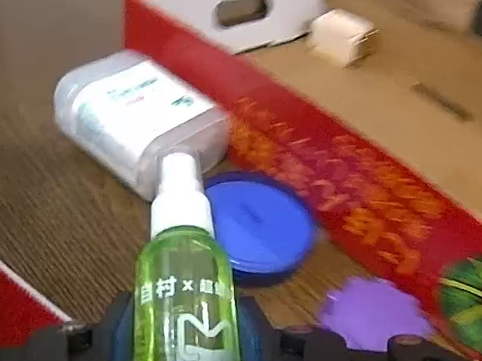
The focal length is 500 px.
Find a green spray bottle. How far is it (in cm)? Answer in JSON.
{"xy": [188, 335], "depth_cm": 11.9}
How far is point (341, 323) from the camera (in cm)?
20.7
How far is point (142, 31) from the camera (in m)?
0.317
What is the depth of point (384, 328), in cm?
20.4
